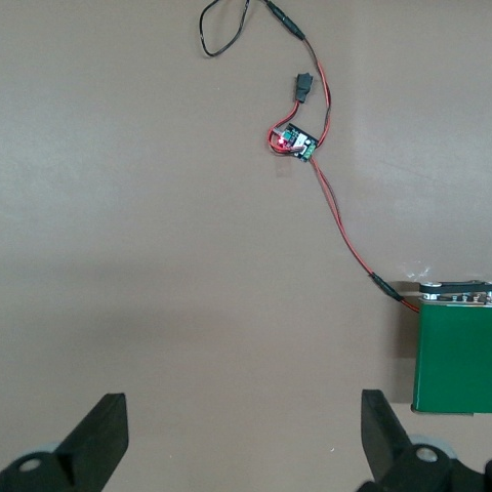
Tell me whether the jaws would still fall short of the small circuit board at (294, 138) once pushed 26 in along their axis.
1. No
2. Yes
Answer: 1
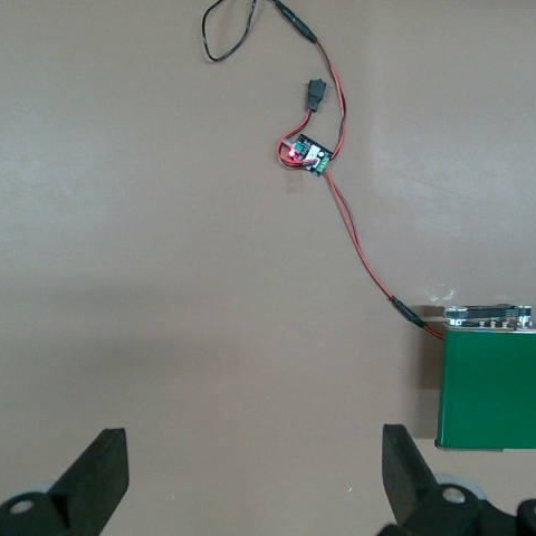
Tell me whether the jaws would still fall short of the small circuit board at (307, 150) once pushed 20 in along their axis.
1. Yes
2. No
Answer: 2
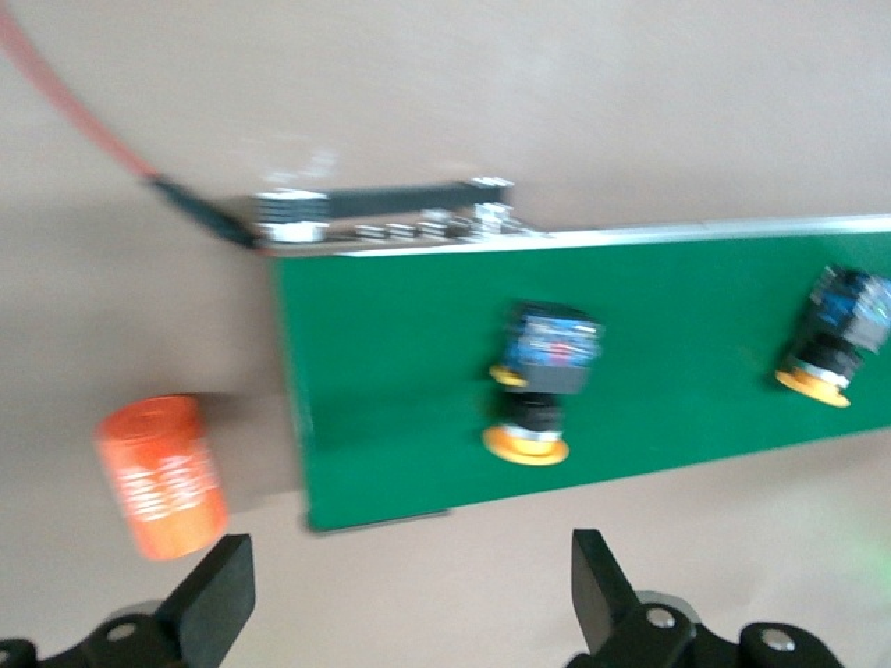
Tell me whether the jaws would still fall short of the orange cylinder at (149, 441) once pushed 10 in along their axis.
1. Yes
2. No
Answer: 2
